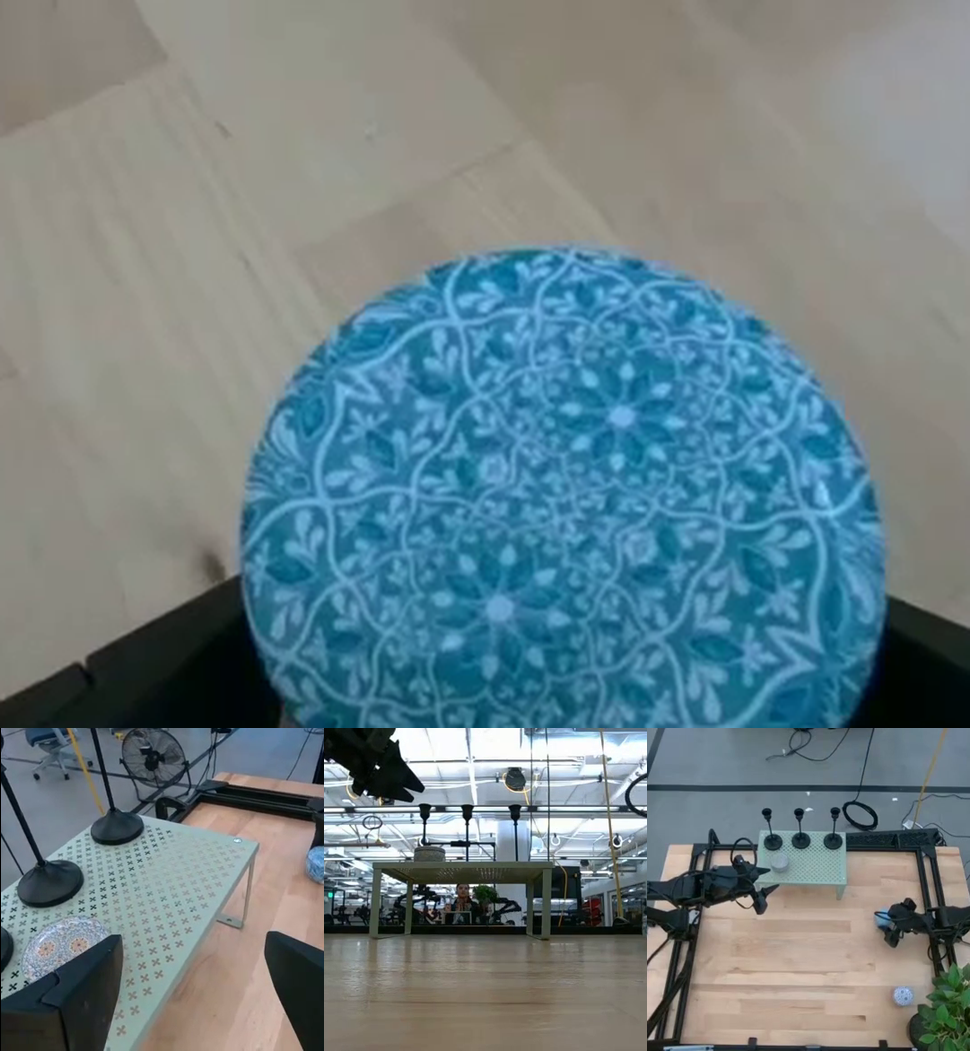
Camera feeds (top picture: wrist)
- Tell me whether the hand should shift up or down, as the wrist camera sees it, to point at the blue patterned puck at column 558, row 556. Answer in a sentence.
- I'd say up.
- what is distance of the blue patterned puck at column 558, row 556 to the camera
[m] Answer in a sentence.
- The depth is 0.070 metres.
